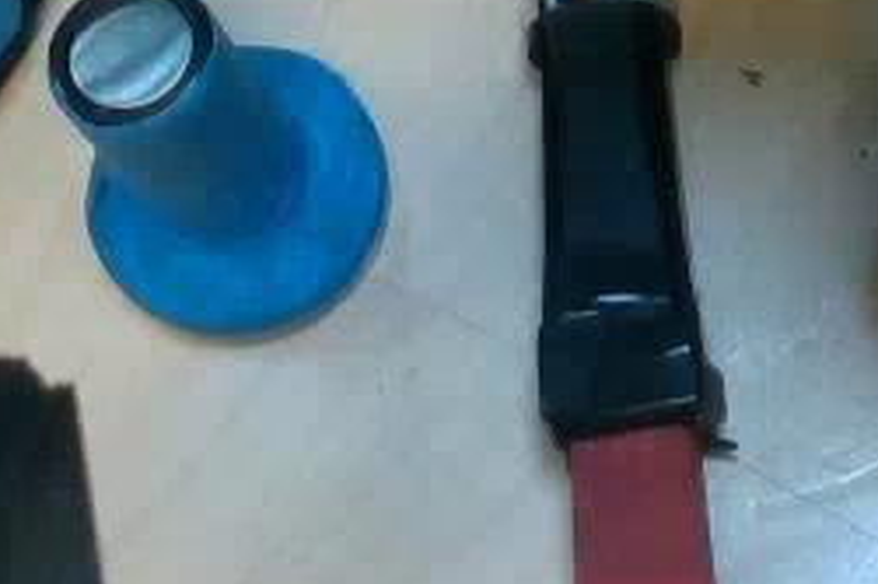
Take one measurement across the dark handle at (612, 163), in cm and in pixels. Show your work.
True span ≈ 7.0 cm
Edges: (600, 0), (632, 426)
Span in pixels = √((632 - 600)² + (426 - 0)²) = 427 px
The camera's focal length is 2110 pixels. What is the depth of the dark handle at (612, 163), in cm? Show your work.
Depth = focal length · true span / span in pixels = 2110 · 7.0 / 427 = 34.6 cm
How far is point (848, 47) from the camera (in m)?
0.365
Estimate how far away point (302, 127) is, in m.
0.353
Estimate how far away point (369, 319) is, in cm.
35.7
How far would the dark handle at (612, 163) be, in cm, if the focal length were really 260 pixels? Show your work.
Depth = focal length · true span / span in pixels = 260 · 7.0 / 427 = 4.3 cm
